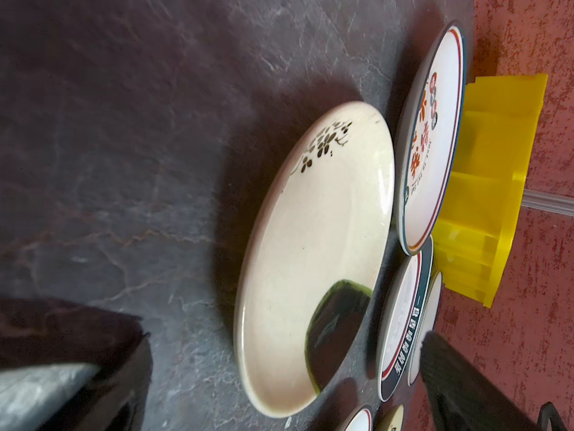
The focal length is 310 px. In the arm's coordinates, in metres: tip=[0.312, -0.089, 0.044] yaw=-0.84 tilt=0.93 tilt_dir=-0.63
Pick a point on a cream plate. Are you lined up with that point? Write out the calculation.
Cream plate: pixel (321, 228)
Spot straight below the gripper: (238, 324)
Gap right in the image ≈ 0.079 m
Gap up in the image ≈ -0.001 m
Image right, in the arm's axes = (cos(yaw), sin(yaw)) = (cos(-0.84), sin(-0.84)) = (0.667, -0.745)
Image up, in the arm's axes = (-sin(yaw), cos(yaw)) = (0.745, 0.667)
Move = gap right × image right + gap up × image up = 0.079 × (0.667, -0.745) + (-0.001) × (0.745, 0.667) = (0.052, -0.060) m
Goal = tip + move = (0.312, -0.089) + (0.052, -0.060) = (0.364, -0.149) m
Distance to move = √(0.052² + (-0.060)²) = 0.079 m
Lined up (within 0.02 m)? 0.079 ≥ 0.02, so no
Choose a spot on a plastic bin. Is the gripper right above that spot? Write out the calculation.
Plastic bin: pixel (477, 220)
Spot straight below the gripper: (238, 324)
Gap right in the image ≈ 0.354 m
Gap up in the image ≈ -0.081 m (measured in the arm's xy plane; from this camera angle, the point appears above the landing spot)
Image right, in the arm's axes = (cos(yaw), sin(yaw)) = (cos(-0.84), sin(-0.84)) = (0.667, -0.745)
Image up, in the arm's axes = (-sin(yaw), cos(yaw)) = (0.745, 0.667)
Move = gap right × image right + gap up × image up = 0.354 × (0.667, -0.745) + (-0.081) × (0.745, 0.667) = (0.176, -0.318) m
Goal = tip + move = (0.312, -0.089) + (0.176, -0.318) = (0.488, -0.407) m
Distance to move = √(0.176² + (-0.318)²) = 0.363 m
Lined up (within 0.02 m)? 0.363 ≥ 0.02, so no
